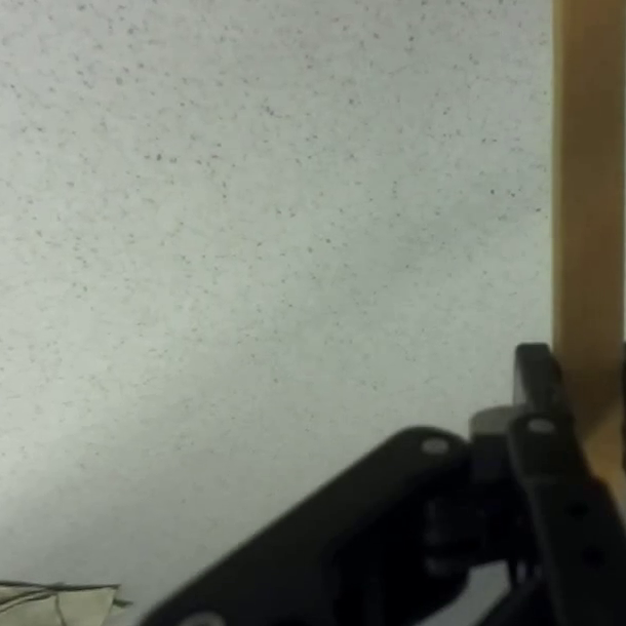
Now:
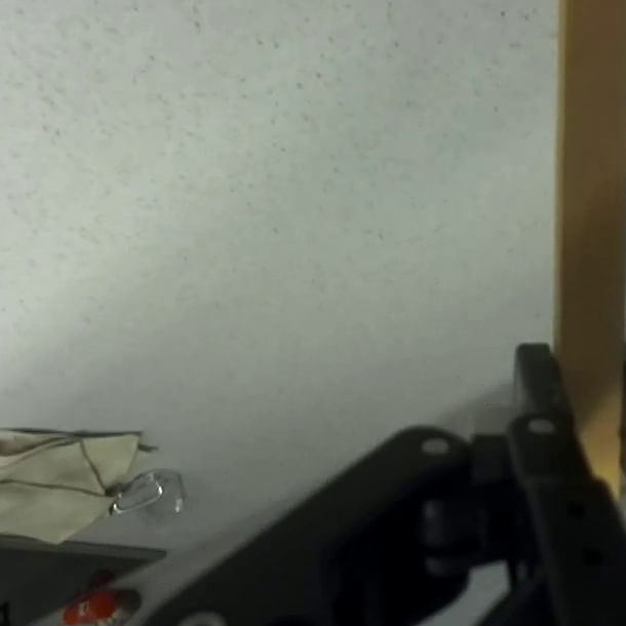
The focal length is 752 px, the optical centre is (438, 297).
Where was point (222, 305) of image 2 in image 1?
[217, 452]
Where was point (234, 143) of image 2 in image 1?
[246, 299]
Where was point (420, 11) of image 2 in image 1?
[421, 188]
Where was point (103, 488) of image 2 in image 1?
out of view
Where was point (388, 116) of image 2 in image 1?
[388, 277]
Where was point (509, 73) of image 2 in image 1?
[498, 241]
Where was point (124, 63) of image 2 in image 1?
[155, 228]
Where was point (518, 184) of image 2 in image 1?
[505, 339]
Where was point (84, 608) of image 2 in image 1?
out of view
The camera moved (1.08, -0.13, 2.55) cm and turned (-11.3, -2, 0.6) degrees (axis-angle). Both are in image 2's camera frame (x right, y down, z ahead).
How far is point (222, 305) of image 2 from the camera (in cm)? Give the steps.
In image 1: (217, 452)
Lens distortion: small
Corrected for the turn = (217, 452) rotated by (11.3, 2, -0.6) degrees = (250, 303)
Parallax in x = 250 - 222 = 28 px
Pixels from centre = 250 - 438 = -188 px
Depth = (focal length * move right - pixels from centre * move ahead) / parallax = (752 * 1.08 - (-188) * 2.55) / 28 = (812.16 - (-479.4)) / 28 = 1291.56 / 28 = 46.1 cm
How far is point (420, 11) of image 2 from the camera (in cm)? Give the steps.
In image 1: (421, 188)
Lens distortion: small
Corrected for the turn = (421, 188) rotated by (11.3, 2, -0.6) degrees = (445, 30)
Parallax in x = 445 - 420 = 25 px
Pixels from centre = 445 - 438 = 7 px
Depth = (focal length * move right - pixels from centre * move ahead) / parallax = (752 * 1.08 - 7 * 2.55) / 25 = (812.16 - 17.85) / 25 = 794.31 / 25 = 31.8 cm
